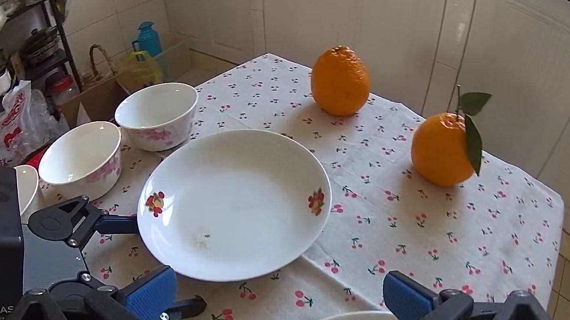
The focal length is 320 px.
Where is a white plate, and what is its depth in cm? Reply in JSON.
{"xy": [235, 205], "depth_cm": 32.2}
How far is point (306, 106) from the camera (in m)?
0.439
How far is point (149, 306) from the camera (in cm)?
10.4
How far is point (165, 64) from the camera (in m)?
1.582
